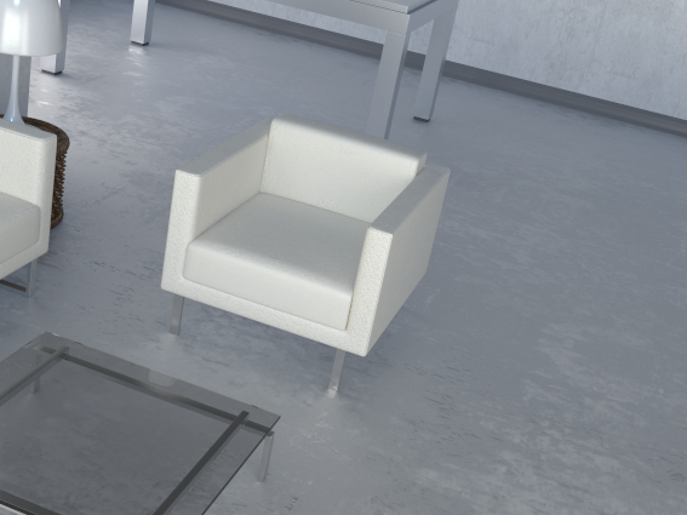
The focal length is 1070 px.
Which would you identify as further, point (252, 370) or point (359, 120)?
point (359, 120)

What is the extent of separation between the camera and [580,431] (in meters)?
3.62

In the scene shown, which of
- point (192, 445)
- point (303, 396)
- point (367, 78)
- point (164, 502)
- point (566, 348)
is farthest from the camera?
point (367, 78)

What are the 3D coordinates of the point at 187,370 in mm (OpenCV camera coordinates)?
(-512, 369, 3495)

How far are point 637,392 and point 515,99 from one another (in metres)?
3.99

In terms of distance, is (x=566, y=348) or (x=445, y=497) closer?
(x=445, y=497)

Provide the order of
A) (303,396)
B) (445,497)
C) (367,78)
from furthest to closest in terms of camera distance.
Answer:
(367,78) → (303,396) → (445,497)

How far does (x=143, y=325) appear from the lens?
146 inches

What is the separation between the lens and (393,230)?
3.33m

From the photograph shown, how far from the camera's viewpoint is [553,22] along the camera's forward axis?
7.53 m

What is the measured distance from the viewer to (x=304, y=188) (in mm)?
3985

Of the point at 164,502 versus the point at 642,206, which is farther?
the point at 642,206

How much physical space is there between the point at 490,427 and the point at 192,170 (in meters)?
1.28

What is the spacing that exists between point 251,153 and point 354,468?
1256 mm

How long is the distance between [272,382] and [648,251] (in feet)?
8.27

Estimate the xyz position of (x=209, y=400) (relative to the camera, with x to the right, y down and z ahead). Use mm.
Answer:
(-378, 402, 3005)

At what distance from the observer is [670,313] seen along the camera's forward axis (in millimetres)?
4673

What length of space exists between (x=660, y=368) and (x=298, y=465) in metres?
1.70

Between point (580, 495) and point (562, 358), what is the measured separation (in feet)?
2.91

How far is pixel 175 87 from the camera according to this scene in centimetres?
638

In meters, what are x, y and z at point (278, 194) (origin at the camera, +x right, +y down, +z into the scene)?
(-0.25, -0.24, 4.04)

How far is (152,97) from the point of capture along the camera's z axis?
20.1ft

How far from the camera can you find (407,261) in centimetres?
369
